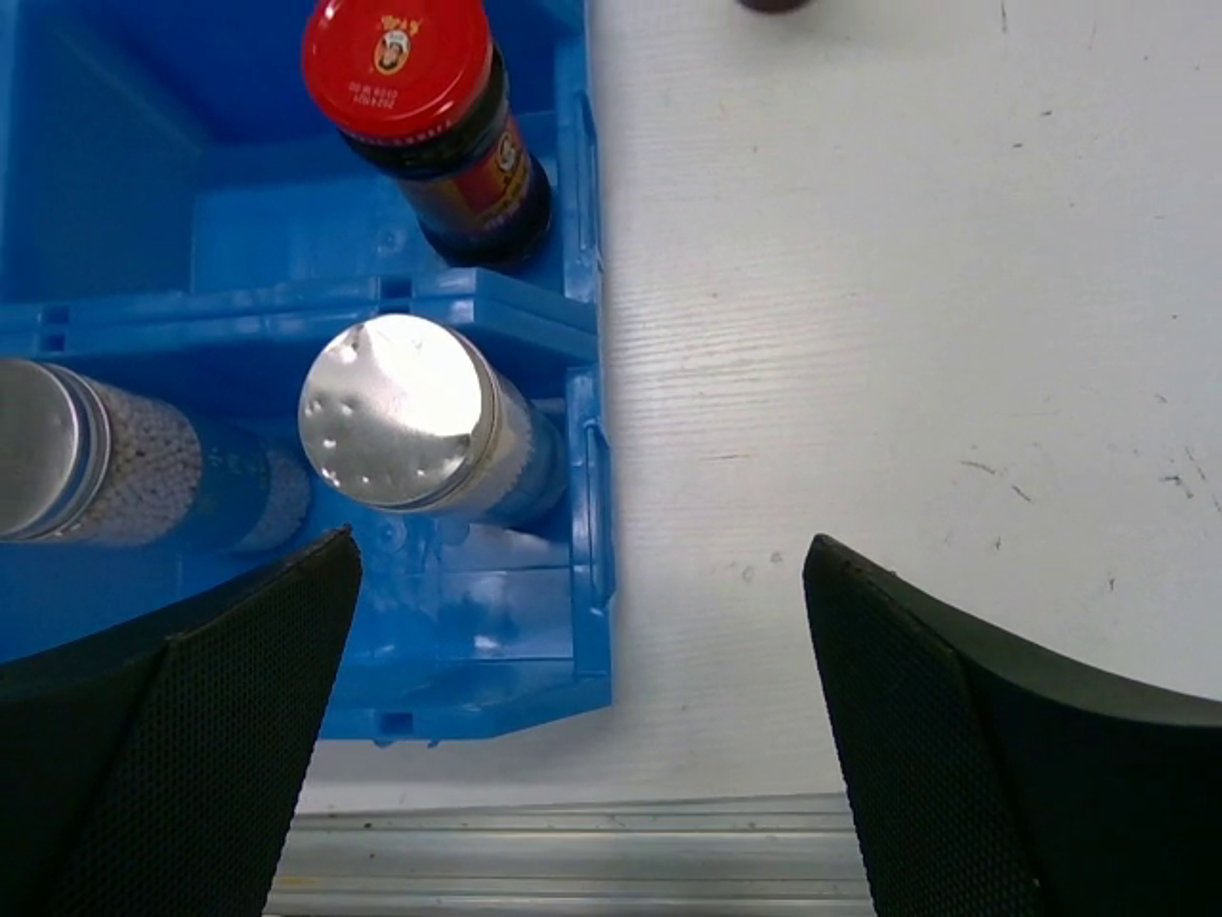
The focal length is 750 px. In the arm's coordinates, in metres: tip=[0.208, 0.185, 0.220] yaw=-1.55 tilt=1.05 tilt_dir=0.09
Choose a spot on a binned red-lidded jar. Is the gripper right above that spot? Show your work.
Binned red-lidded jar: pixel (405, 75)
Where the gripper would land: (655, 572)
Offset right in the picture ~ -0.072 m
Offset up in the picture ~ 0.161 m
Picture right, in the arm's axes = (cos(yaw), sin(yaw)) = (cos(-1.55), sin(-1.55)) = (0.021, -1.000)
Picture up, in the arm's axes = (-sin(yaw), cos(yaw)) = (1.000, 0.021)
Move = offset right * picture right + offset up * picture up = -0.072 * (0.021, -1.000) + 0.161 * (1.000, 0.021) = (0.159, 0.075) m
Target = tip + move = (0.208, 0.185) + (0.159, 0.075) = (0.367, 0.260) m
Length of the move = sqrt(0.159**2 + 0.075**2) = 0.176 m
Lined up (within 0.02 m)? 0.176 >= 0.02, so no
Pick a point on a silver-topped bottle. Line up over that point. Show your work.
Silver-topped bottle: pixel (413, 428)
Where the gripper would land: (655, 572)
Offset right in the picture ~ -0.058 m
Offset up in the picture ~ 0.037 m
Picture right, in the arm's axes = (cos(yaw), sin(yaw)) = (cos(-1.55), sin(-1.55)) = (0.021, -1.000)
Picture up, in the arm's axes = (-sin(yaw), cos(yaw)) = (1.000, 0.021)
Move = offset right * picture right + offset up * picture up = -0.058 * (0.021, -1.000) + 0.037 * (1.000, 0.021) = (0.036, 0.059) m
Target = tip + move = (0.208, 0.185) + (0.036, 0.059) = (0.244, 0.244) m
Length of the move = sqrt(0.036**2 + 0.059**2) = 0.069 m
Lined up to begin with (within 0.02 m)? 0.069 >= 0.02, so no
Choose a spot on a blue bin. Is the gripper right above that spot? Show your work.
Blue bin: pixel (193, 228)
Where the gripper would land: (655, 572)
Offset right in the picture ~ -0.245 m
Offset up in the picture ~ 0.181 m
Picture right, in the arm's axes = (cos(yaw), sin(yaw)) = (cos(-1.55), sin(-1.55)) = (0.021, -1.000)
Picture up, in the arm's axes = (-sin(yaw), cos(yaw)) = (1.000, 0.021)
Move = offset right * picture right + offset up * picture up = -0.245 * (0.021, -1.000) + 0.181 * (1.000, 0.021) = (0.176, 0.249) m
Target = tip + move = (0.208, 0.185) + (0.176, 0.249) = (0.384, 0.434) m
Length of the move = sqrt(0.176**2 + 0.249**2) = 0.305 m
Lined up (within 0.02 m)? 0.305 >= 0.02, so no
